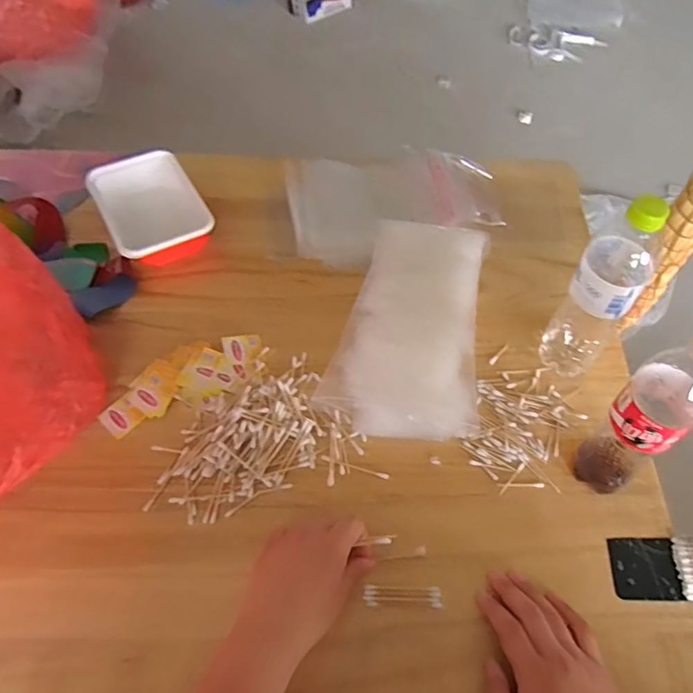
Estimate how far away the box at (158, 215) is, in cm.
68.4
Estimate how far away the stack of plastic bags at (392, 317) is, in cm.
60.4
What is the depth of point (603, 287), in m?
0.514
